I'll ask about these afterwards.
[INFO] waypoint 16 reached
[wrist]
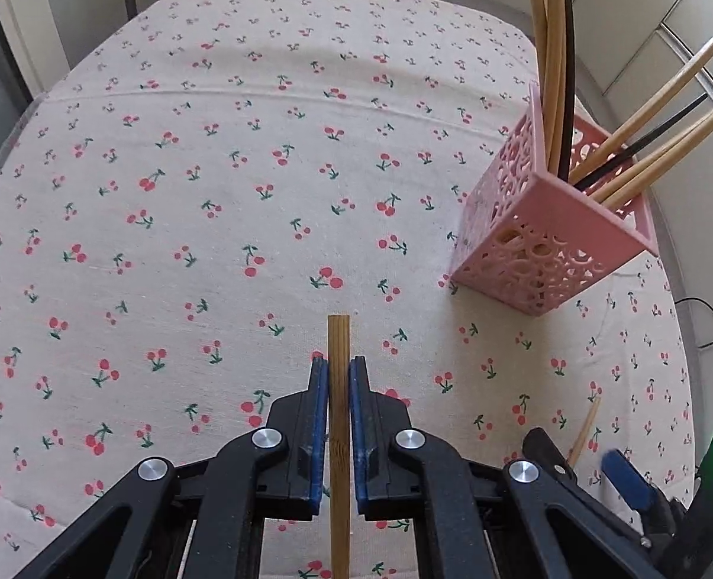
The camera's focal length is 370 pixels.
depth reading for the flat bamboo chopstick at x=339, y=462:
111 mm
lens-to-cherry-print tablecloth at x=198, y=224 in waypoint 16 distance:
192 mm
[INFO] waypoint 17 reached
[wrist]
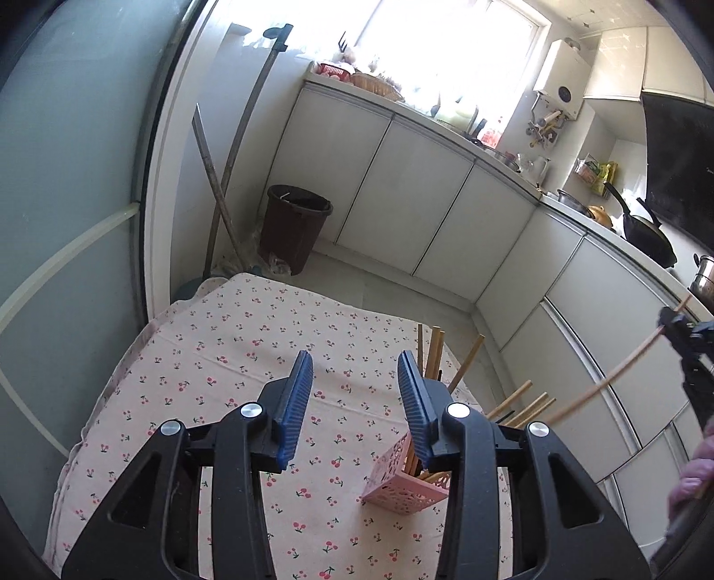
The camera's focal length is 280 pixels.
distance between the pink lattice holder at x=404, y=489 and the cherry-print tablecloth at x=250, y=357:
280 mm
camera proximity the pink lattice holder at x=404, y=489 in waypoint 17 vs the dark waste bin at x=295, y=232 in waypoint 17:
the pink lattice holder
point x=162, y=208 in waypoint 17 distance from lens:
294 mm
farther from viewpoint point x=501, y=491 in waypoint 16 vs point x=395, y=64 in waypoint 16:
point x=395, y=64 in waypoint 16
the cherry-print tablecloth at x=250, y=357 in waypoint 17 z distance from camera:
384 mm
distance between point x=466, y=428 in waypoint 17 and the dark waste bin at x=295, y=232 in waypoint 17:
940 mm
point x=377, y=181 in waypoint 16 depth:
229 mm
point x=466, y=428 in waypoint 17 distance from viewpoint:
68 mm
